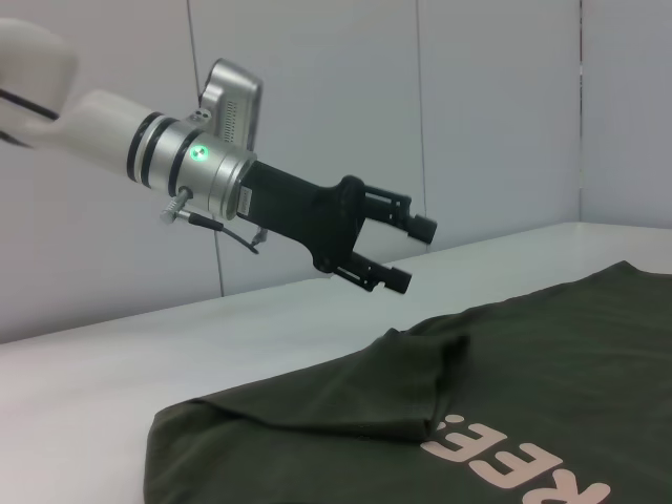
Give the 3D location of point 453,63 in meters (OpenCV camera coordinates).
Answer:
(0.186, -0.320, 1.074)

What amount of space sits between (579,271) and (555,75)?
0.494 metres

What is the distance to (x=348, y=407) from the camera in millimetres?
488

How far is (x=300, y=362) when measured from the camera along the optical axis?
23.90 inches

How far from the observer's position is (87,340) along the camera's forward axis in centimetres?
73.2

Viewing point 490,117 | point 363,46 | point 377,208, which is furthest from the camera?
point 490,117

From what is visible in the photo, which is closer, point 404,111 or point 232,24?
point 232,24

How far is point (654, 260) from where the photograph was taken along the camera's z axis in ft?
2.959

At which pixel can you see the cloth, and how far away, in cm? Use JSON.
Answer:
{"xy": [400, 378], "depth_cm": 54.0}

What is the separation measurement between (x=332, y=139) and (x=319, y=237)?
0.509 meters

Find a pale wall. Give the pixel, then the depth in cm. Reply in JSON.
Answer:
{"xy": [315, 84], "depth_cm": 95.2}

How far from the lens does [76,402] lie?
0.555 metres

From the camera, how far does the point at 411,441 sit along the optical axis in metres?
0.431

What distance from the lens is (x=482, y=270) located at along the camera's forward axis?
36.69 inches

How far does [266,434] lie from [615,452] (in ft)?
0.757

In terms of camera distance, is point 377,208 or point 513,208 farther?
point 513,208

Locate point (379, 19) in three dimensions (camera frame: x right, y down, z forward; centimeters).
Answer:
(5.8, -36.2, 98.8)

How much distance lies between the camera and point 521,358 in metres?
0.565

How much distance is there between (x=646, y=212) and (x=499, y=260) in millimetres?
373
